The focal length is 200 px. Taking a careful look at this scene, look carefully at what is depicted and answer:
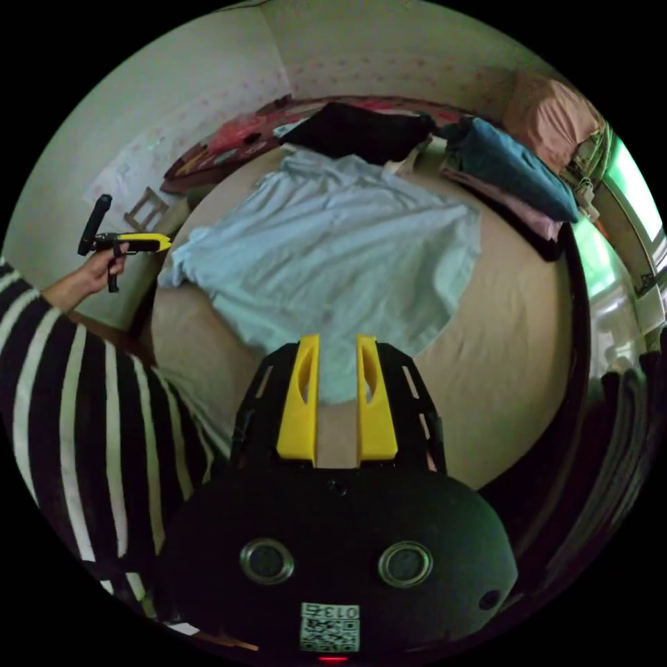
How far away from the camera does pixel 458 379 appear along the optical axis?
202 mm

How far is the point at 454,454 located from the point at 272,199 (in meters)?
0.541

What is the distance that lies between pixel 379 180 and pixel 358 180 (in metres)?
0.043

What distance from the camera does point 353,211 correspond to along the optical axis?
29.8 centimetres

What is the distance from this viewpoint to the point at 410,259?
254mm

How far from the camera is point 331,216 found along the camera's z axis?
302 mm

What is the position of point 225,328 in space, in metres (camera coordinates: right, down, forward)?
(-0.171, -0.018, 0.275)

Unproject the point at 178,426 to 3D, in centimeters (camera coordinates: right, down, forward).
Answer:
(-24.6, 13.4, 23.0)

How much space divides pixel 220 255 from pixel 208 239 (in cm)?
8.8

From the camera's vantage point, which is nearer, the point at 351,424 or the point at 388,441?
the point at 388,441

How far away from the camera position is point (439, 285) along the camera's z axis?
0.236 meters

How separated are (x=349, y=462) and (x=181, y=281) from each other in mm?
449

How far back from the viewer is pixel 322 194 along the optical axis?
0.325 metres

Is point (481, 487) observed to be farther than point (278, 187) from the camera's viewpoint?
No

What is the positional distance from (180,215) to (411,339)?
162.9cm

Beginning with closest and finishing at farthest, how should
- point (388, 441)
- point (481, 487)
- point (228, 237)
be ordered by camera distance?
1. point (388, 441)
2. point (481, 487)
3. point (228, 237)

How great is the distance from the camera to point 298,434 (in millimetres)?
65

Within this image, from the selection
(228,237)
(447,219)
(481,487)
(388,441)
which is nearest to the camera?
(388,441)

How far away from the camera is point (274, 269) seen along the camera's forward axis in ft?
0.941

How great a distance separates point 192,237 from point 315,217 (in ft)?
0.966

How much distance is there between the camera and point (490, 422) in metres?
0.180

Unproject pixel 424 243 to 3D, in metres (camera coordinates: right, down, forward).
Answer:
(0.134, -0.147, 0.258)
